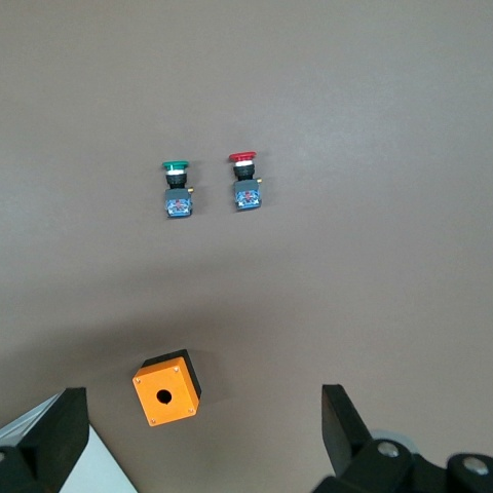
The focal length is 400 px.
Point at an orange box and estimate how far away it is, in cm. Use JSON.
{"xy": [165, 384], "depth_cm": 56.2}
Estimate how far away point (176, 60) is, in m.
0.558
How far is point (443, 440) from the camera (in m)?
0.612
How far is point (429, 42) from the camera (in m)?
0.531
